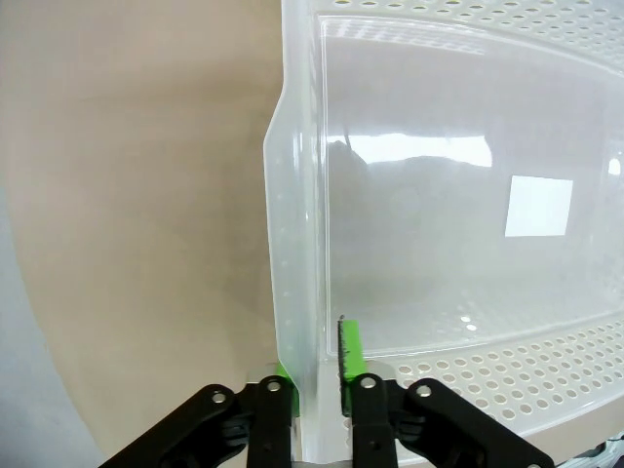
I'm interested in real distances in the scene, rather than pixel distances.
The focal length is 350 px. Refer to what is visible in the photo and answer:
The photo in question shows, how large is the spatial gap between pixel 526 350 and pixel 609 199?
0.119 m

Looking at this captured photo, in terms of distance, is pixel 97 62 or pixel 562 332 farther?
pixel 562 332

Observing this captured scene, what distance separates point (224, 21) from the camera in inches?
5.67

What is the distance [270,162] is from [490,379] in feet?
0.578

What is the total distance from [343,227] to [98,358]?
0.186 metres

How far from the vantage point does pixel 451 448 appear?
0.080 m

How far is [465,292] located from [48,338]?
284 mm

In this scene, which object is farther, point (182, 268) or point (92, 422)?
point (92, 422)

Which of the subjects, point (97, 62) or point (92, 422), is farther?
point (92, 422)

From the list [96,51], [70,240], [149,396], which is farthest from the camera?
[149,396]

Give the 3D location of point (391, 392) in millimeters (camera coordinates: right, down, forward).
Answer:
(24, 46, 98)

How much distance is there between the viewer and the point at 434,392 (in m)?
0.093

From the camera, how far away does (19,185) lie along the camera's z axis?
6.43 inches

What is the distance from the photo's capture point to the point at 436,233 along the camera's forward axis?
18.1 cm

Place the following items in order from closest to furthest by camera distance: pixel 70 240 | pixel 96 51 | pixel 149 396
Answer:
pixel 96 51, pixel 70 240, pixel 149 396

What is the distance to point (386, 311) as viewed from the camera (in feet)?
0.639

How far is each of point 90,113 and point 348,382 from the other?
178 millimetres

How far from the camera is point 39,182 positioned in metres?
0.164

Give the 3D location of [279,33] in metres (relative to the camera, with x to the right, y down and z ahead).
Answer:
(-0.015, -0.097, 0.148)

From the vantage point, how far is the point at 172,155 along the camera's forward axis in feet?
0.539

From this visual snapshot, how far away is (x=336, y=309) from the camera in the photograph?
0.631 feet

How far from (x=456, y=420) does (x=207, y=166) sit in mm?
151

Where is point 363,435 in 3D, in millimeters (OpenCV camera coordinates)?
(13, 48, 77)
